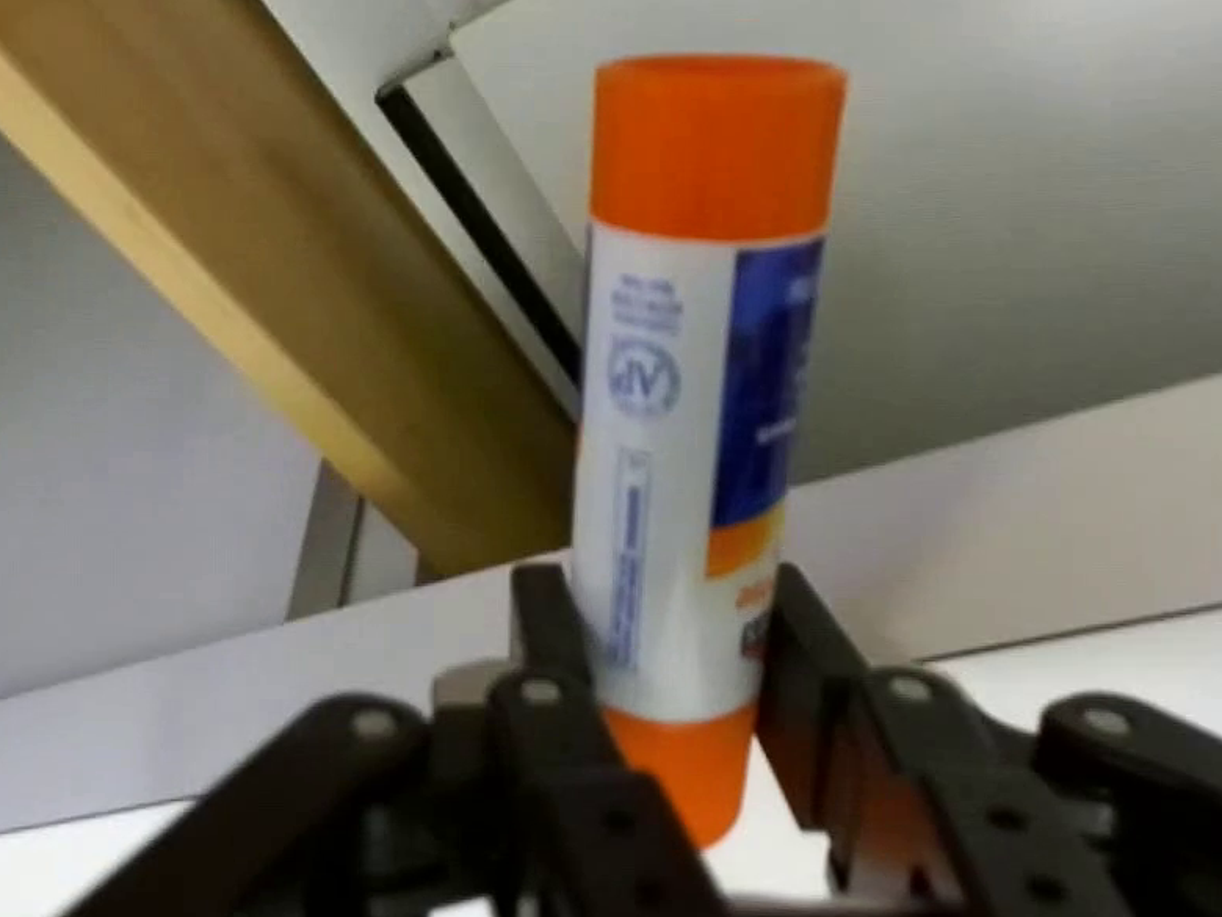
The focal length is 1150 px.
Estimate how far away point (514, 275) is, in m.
0.28
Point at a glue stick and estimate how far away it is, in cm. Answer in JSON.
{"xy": [716, 124], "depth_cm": 11.3}
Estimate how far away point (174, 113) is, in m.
0.20
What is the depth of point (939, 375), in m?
0.29
